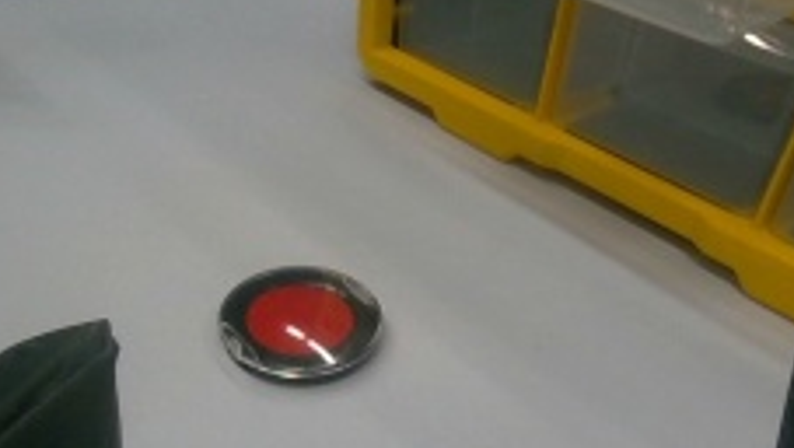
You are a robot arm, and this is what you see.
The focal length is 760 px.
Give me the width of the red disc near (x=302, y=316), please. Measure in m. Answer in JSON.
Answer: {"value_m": 0.040}
